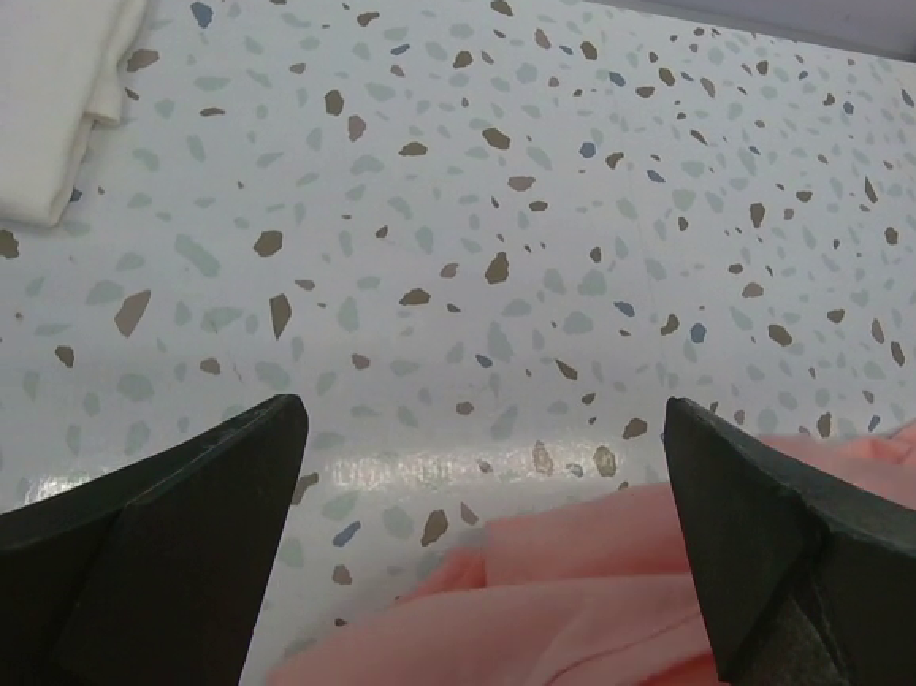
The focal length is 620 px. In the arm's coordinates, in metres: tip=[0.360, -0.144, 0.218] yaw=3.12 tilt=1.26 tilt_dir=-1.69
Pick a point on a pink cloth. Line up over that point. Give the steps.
Pink cloth: pixel (576, 594)
Where the gripper would land: (388, 504)
Offset right in the image ≈ 0.093 m
Offset up in the image ≈ -0.045 m
Image right, in the arm's axes = (cos(yaw), sin(yaw)) = (cos(3.12), sin(3.12)) = (-1.000, 0.022)
Image up, in the arm's axes = (-sin(yaw), cos(yaw)) = (-0.022, -1.000)
Move = offset right × image right + offset up × image up = 0.093 × (-1.000, 0.022) + (-0.045) × (-0.022, -1.000) = (-0.092, 0.047) m
New position = tip + move = (0.360, -0.144) + (-0.092, 0.047) = (0.268, -0.097) m
Distance to move = √((-0.092)² + 0.047²) = 0.103 m
Lined up to begin with (within 0.02 m)? 0.103 ≥ 0.02, so no
